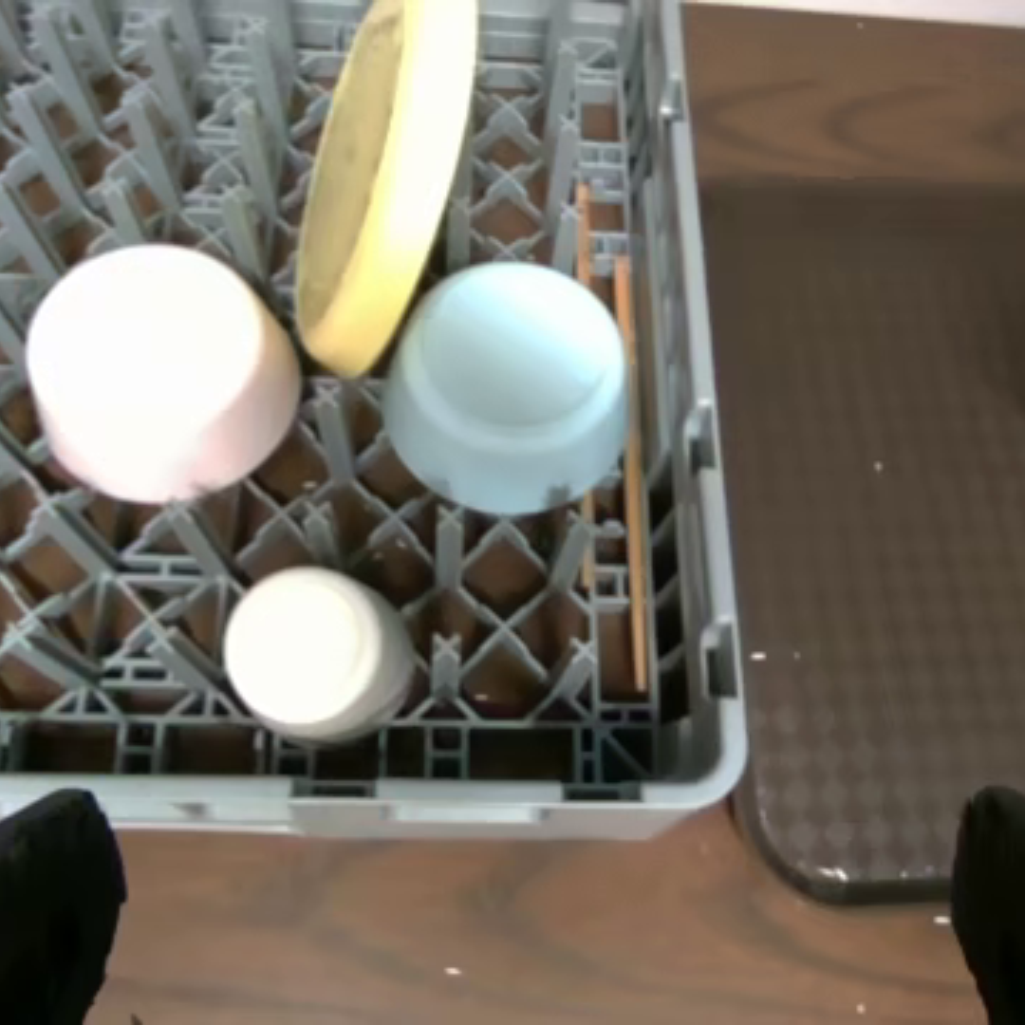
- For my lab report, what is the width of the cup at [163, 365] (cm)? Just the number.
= 10.7
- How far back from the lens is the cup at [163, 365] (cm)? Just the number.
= 38.5
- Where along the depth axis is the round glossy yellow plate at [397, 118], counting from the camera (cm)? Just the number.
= 33.9
